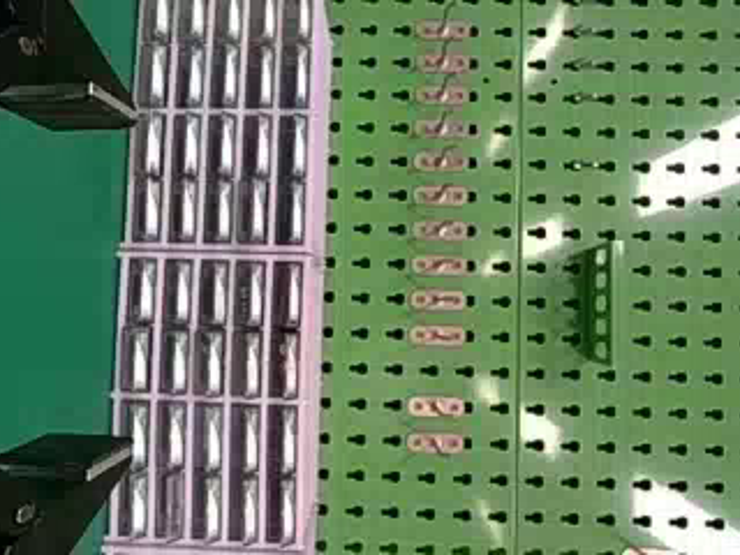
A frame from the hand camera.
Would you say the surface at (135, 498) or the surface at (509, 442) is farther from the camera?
The surface at (509, 442) is farther.

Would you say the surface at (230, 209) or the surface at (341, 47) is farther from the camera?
The surface at (341, 47) is farther.

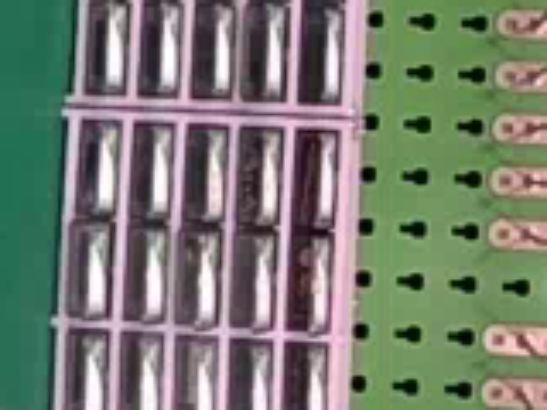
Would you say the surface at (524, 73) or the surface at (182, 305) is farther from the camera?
The surface at (524, 73) is farther.

